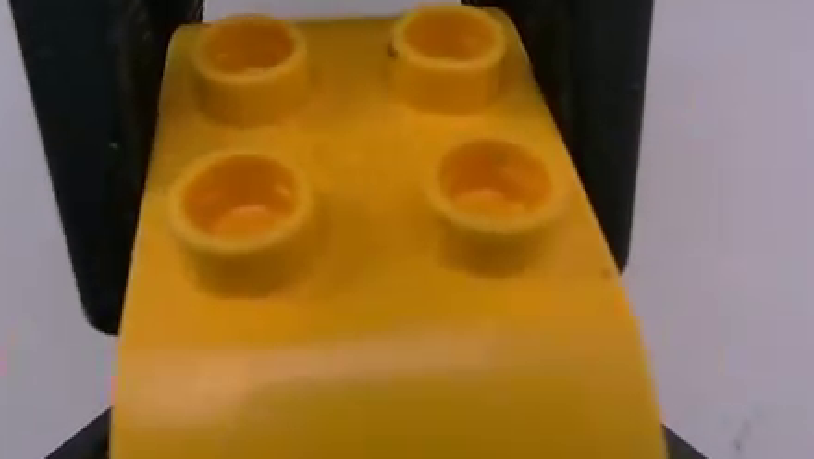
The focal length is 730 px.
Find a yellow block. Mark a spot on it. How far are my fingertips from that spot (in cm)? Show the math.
Where the fingertips would meet: pixel (370, 443), depth ≈ 9.5 cm
Yellow block: pixel (385, 408), depth ≈ 4.7 cm
Forward = object depth − fingertip depth = 4.7 − 9.5 = -4.8 cm
Right of the fingertips ≈ 0.1 cm
Down from the fingertips ≈ -2.0 cm
Total distance = √(forward² + right² + down²) = √((-4.8)² + 0.1² + (-2.0)²) = 5.2 cm
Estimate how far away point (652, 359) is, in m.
0.112
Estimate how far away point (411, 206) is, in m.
0.061
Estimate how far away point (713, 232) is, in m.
0.132
